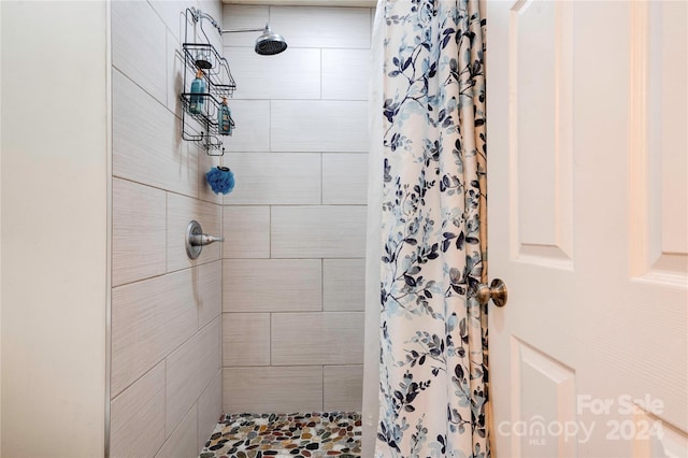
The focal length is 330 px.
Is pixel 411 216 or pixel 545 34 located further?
pixel 411 216

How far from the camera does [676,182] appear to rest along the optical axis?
15.8 inches

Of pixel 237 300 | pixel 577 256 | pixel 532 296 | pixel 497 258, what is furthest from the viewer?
pixel 237 300

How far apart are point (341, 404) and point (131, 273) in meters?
1.28

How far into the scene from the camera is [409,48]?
3.04 ft

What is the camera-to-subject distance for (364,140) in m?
1.71

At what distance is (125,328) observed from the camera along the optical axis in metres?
0.84

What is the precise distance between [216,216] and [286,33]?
102 centimetres

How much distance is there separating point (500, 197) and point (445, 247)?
18 centimetres

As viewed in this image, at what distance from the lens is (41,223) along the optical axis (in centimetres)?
75

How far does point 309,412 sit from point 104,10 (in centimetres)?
177

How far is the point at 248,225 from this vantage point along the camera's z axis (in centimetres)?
169

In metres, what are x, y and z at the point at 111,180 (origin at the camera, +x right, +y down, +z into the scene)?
(-0.55, -0.12, 0.78)

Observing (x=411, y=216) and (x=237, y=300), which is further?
(x=237, y=300)

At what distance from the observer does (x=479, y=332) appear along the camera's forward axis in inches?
33.2

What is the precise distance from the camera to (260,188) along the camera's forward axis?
5.55 feet

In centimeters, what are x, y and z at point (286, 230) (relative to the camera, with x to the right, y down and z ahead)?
(-30, 1, 170)

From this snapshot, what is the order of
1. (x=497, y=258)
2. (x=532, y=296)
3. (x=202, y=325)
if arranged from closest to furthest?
(x=532, y=296), (x=497, y=258), (x=202, y=325)

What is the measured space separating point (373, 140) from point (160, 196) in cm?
71

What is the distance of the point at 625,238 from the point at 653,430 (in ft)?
0.85

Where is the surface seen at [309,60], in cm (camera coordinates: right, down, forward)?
(-18, -88, 171)

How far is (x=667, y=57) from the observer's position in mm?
413

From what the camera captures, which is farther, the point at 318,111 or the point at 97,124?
the point at 318,111
